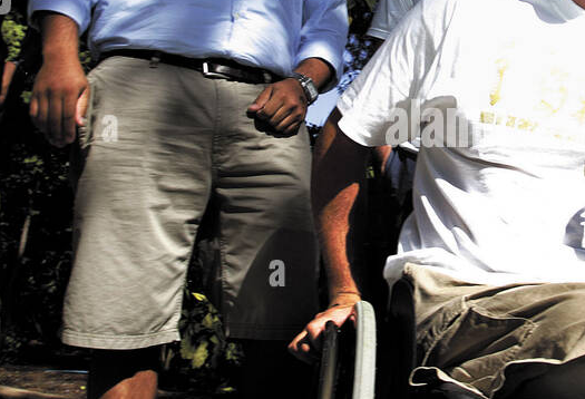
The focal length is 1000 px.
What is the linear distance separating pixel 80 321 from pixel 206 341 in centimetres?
314

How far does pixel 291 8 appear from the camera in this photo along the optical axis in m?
2.83

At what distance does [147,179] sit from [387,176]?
112 centimetres

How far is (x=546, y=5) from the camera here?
2.04 m

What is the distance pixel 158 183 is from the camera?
8.37 feet

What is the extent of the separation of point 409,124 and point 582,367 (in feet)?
2.62

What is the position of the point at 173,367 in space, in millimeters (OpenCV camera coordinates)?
(-679, 976, 6005)

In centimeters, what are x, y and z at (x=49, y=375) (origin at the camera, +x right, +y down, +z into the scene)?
(-142, 104, 626)

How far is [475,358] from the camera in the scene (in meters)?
1.58

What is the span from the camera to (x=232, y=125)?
264 cm

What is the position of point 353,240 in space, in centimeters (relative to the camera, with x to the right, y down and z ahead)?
(13, 9, 209)

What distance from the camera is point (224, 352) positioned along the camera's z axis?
5.59 meters

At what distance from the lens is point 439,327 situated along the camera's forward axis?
5.42ft

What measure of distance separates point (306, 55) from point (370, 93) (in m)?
0.77

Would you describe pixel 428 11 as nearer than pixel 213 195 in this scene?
Yes

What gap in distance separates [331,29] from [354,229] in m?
0.97

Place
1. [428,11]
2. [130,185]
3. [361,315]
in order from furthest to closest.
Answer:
[130,185]
[428,11]
[361,315]

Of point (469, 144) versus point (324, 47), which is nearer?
point (469, 144)

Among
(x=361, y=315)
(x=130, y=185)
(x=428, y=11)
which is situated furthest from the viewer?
(x=130, y=185)

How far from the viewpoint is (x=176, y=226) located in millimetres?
2587

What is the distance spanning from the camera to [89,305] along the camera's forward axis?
248 centimetres

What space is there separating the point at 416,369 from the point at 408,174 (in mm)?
1449

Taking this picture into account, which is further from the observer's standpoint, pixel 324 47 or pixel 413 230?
pixel 324 47
